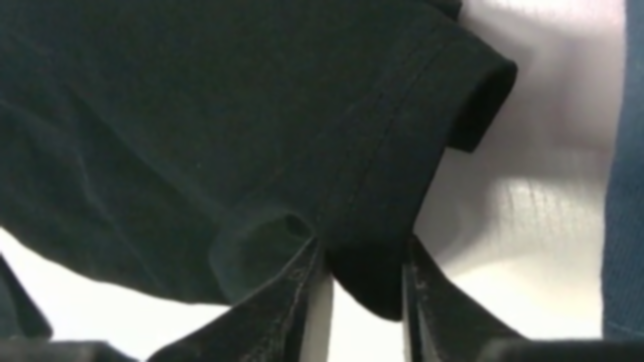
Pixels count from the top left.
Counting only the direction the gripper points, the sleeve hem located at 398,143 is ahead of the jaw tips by 1.5 cm.
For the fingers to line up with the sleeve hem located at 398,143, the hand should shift 0.9 cm to the right.
